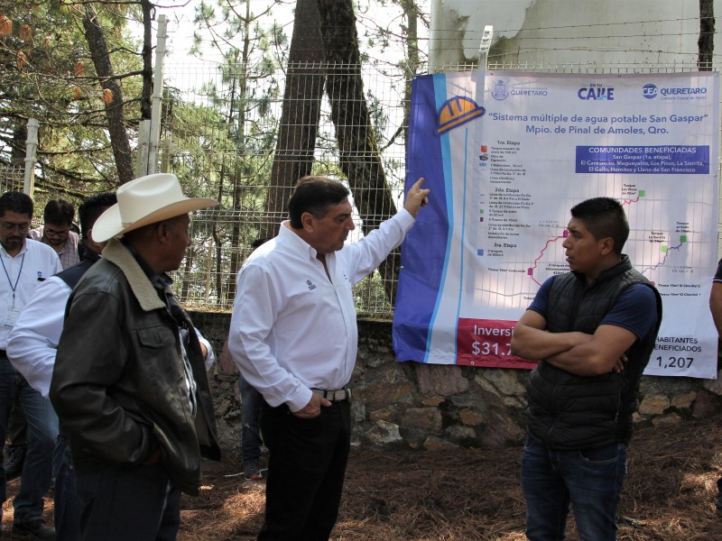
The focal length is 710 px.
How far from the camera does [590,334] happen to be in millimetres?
3080

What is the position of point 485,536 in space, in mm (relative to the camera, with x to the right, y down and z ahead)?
(784, 1679, 4484)

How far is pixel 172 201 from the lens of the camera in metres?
2.50

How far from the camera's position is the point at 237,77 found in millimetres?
6430

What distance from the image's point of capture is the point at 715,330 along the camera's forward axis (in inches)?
217

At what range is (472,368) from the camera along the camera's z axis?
5883 millimetres

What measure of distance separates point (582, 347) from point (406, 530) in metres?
2.20

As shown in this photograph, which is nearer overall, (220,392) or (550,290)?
(550,290)

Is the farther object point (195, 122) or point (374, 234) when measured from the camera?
point (195, 122)

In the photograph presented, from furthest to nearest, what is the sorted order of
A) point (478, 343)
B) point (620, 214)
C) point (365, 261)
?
point (478, 343) → point (365, 261) → point (620, 214)

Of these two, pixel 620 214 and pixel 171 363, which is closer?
pixel 171 363

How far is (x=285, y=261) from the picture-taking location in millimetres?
3473

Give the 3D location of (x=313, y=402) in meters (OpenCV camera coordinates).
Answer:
(-0.22, 0.61, 3.30)

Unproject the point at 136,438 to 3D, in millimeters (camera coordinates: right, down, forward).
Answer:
(-711, 534, 2252)

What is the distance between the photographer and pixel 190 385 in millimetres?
2609

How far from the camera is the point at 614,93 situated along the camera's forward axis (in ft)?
19.0

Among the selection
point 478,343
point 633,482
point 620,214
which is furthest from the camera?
point 478,343

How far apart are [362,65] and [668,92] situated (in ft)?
8.42

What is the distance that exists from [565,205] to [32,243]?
4.01 metres

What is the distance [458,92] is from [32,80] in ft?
26.1

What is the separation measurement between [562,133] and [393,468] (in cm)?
304

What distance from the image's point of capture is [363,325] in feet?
19.9

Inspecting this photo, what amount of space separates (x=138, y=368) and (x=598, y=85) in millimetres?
4756
